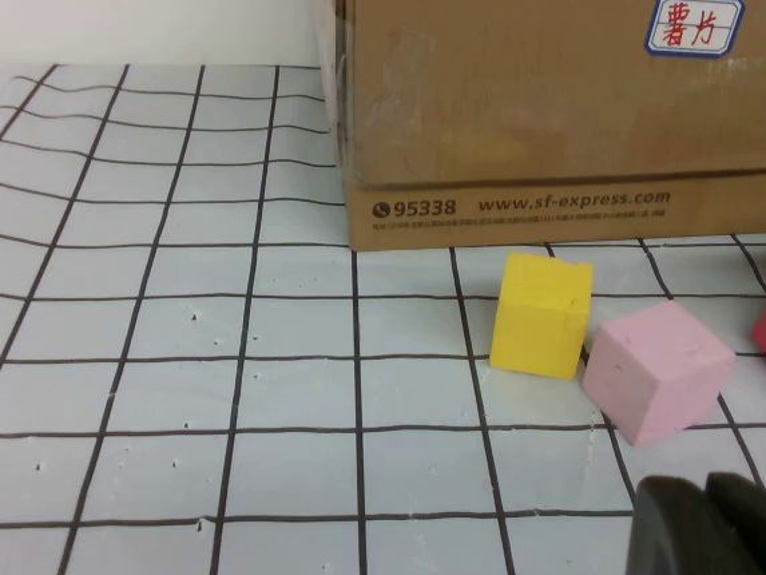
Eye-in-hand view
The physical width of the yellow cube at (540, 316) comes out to 36 millimeters.
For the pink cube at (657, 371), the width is 50 millimeters.
